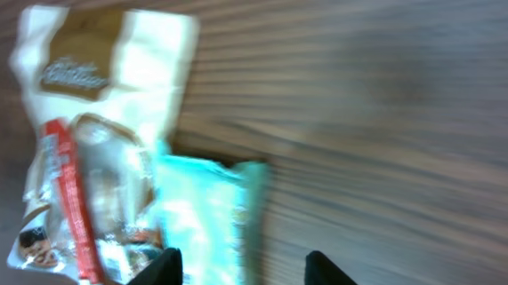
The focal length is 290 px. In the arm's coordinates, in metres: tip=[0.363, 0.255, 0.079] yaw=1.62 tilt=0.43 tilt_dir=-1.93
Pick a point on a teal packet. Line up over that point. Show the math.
Teal packet: pixel (210, 195)
Going straight down, the gripper lands at: (302, 184)
Offset right in the image ~ -0.044 m
Offset up in the image ~ -0.003 m
Image right, in the arm's axes = (cos(yaw), sin(yaw)) = (cos(1.62), sin(1.62)) = (-0.049, 0.999)
Image up, in the arm's axes = (-sin(yaw), cos(yaw)) = (-0.999, -0.049)
Move = offset right * image right + offset up * image up = -0.044 * (-0.049, 0.999) + (-0.003) * (-0.999, -0.049) = (0.005, -0.044) m
Target = tip + move = (0.363, 0.255) + (0.005, -0.044) = (0.368, 0.211) m
Length of the move = sqrt(0.005**2 + (-0.044)**2) = 0.044 m
Lined up before moving (within 0.02 m)? 0.044 >= 0.02, so no
